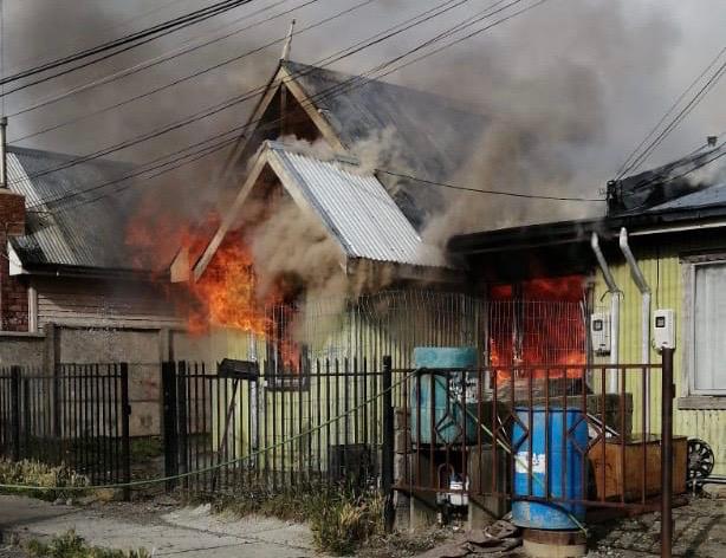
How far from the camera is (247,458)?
9.03 metres

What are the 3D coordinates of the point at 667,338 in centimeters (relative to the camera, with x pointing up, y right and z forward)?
(-63, 323, 1001)

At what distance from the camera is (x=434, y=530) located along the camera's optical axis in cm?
809

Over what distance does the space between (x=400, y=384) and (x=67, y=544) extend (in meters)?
3.16

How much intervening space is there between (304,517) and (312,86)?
7219 mm

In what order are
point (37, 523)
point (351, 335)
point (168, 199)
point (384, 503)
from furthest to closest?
point (168, 199) > point (351, 335) > point (37, 523) > point (384, 503)

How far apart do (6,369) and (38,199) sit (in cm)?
592

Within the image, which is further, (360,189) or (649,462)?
(360,189)

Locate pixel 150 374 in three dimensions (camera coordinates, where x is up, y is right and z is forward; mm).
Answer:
(-1806, -4026, 17922)

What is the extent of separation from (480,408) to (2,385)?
321 inches

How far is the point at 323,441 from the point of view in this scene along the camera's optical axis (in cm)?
1077

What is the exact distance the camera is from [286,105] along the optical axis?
1417cm

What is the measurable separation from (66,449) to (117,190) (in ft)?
31.1

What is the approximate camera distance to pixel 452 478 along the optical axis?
814 centimetres

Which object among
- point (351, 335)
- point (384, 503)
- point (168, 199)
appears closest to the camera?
point (384, 503)

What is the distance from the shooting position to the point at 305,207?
11305 millimetres

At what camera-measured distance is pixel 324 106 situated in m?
13.7

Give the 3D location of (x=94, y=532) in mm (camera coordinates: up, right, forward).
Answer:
(-2378, -2522, 8859)

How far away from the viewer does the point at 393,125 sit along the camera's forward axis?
14516mm

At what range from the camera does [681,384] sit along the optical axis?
393 inches

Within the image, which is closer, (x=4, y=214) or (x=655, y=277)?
(x=655, y=277)

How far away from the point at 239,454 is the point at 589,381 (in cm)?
412

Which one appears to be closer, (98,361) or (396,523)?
(396,523)
